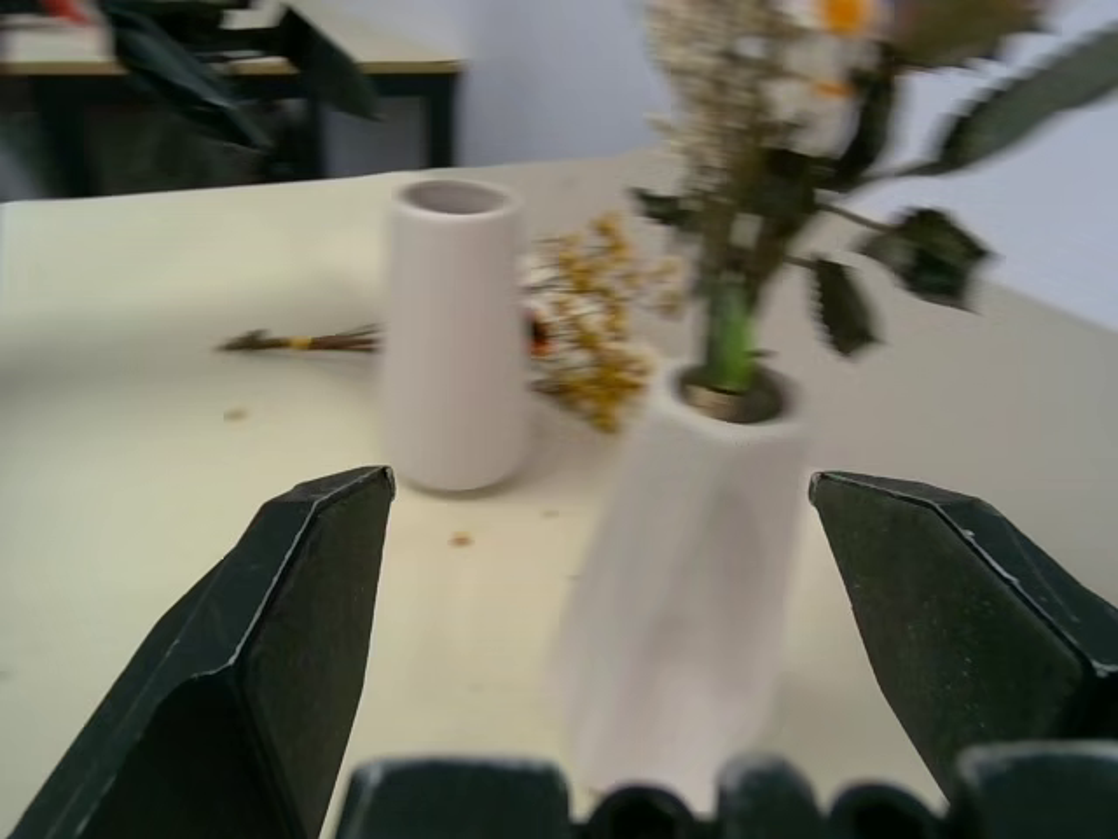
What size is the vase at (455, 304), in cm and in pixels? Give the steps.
True span ≈ 14.7 cm
Edges: (455, 180), (455, 490)
Span in pixels = 490 - 180 = 310 px
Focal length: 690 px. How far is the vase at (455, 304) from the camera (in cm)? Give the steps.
Depth = focal length × true span / span in pixels = 690 × 14.7 / 310 = 32.7 cm
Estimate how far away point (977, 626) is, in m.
0.07
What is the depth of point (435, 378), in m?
0.31
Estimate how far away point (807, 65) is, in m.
0.14
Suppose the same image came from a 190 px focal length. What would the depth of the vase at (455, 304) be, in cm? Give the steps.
Depth = focal length × true span / span in pixels = 190 × 14.7 / 310 = 9.0 cm
